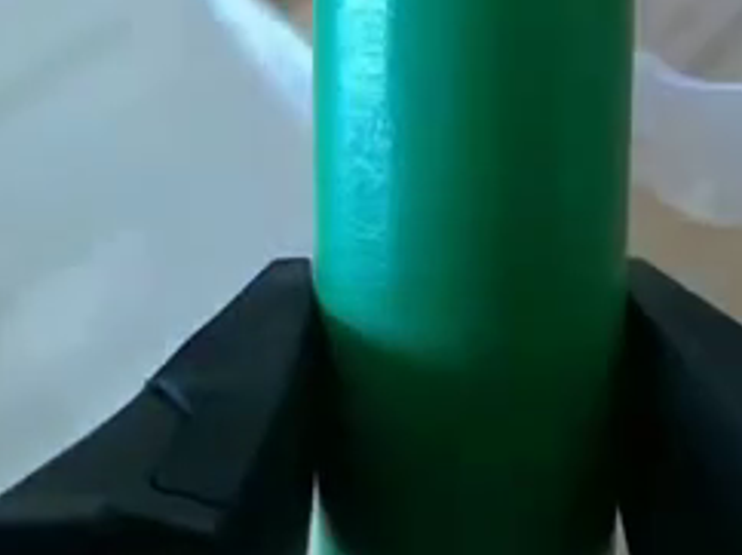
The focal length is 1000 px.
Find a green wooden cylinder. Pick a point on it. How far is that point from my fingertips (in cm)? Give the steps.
Where the fingertips would meet: pixel (460, 315), depth ≈ 11.0 cm
Green wooden cylinder: pixel (473, 38), depth ≈ 8.0 cm
Ahead = object depth - fingertip depth = 8.0 - 11.0 = -3.0 cm
Right of the fingertips ≈ -0.2 cm
Down from the fingertips ≈ -2.7 cm
Straight-line distance = √(ahead² + right² + down²) = √((-3.0)² + (-0.2)² + (-2.7)²) = 4.0 cm
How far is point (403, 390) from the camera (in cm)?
8.5
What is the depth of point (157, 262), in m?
0.276
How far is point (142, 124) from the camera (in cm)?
29.6
